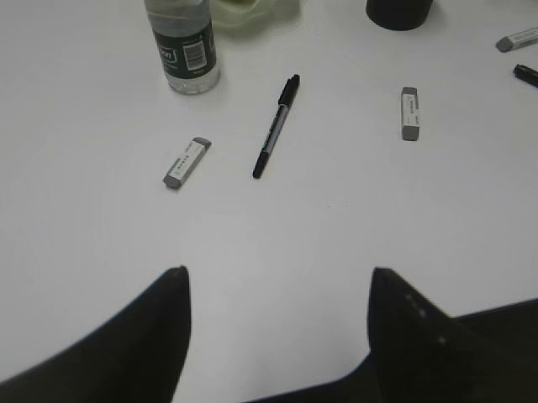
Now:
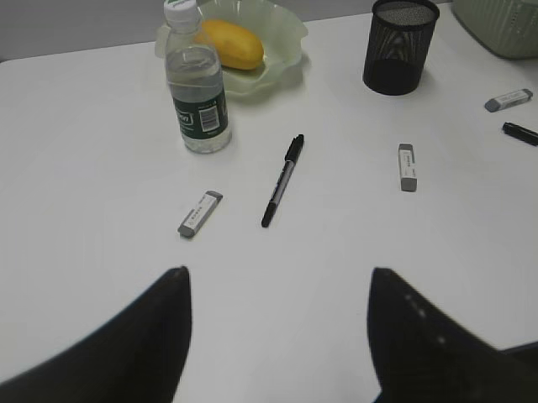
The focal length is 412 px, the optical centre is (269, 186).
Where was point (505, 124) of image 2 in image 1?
[517, 67]
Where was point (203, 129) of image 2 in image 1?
[189, 68]
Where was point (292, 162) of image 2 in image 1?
[287, 106]
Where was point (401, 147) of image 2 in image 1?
[404, 91]
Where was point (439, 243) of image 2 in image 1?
[439, 198]
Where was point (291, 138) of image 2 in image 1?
[285, 79]
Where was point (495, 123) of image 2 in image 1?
[506, 65]
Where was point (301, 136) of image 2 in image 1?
[296, 77]
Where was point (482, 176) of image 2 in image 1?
[488, 125]
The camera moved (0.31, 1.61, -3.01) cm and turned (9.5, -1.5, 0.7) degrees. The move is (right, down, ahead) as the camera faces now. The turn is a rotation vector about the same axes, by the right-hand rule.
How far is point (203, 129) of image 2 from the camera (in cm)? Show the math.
Same point in image 1: (189, 68)
Lens distortion: small
Corrected for the turn = (189, 68) rotated by (-9.5, 1.5, -0.7) degrees = (202, 140)
Shift in y = 140 - 129 = 11 px
Pixels from centre = 140 - 186 = -46 px
Depth = (focal length * move down - pixels from centre * move ahead) / shift = (412 * 1.61 - (-46) * (-3.01)) / 11 = (663.32 - 138.46) / 11 = 524.86 / 11 = 47.7 cm
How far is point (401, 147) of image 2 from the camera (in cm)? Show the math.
Same point in image 1: (404, 91)
Lens distortion: small
Corrected for the turn = (404, 91) rotated by (-9.5, 1.5, -0.7) degrees = (412, 159)
Shift in y = 159 - 147 = 12 px
Pixels from centre = 159 - 186 = -27 px
Depth = (focal length * move down - pixels from centre * move ahead) / shift = (412 * 1.61 - (-27) * (-3.01)) / 12 = (663.32 - 81.27) / 12 = 582.05 / 12 = 48.5 cm
